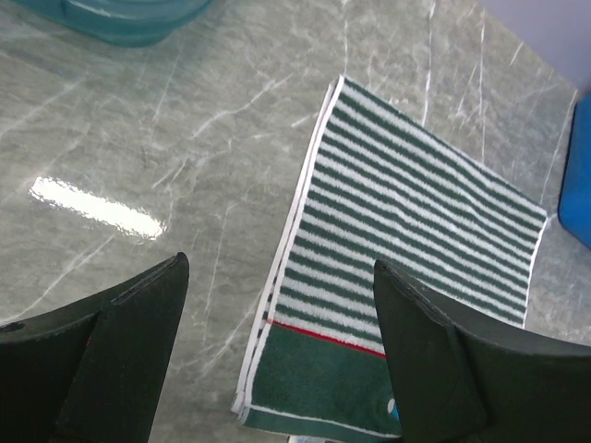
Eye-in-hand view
Of the spot at pixel (83, 163) and the spot at pixel (353, 351), the one with the larger depth is the spot at pixel (353, 351).
Comparing the spot at pixel (485, 322) and the spot at pixel (468, 110), the smaller distance from the camera belongs to the spot at pixel (485, 322).
Along the camera's viewing axis, the spot at pixel (474, 124) is 0.492 meters out.
Of the spot at pixel (23, 70) and the spot at pixel (379, 139), the camera is farther from the spot at pixel (379, 139).
The distance of the spot at pixel (23, 70) from the spot at pixel (474, 124) is about 0.504 meters.
Taking depth into account, the spot at pixel (379, 139) and the spot at pixel (485, 322) are 0.352 meters apart.
A straight line from the spot at pixel (353, 351) to the spot at pixel (83, 163) would be 0.291 meters long.
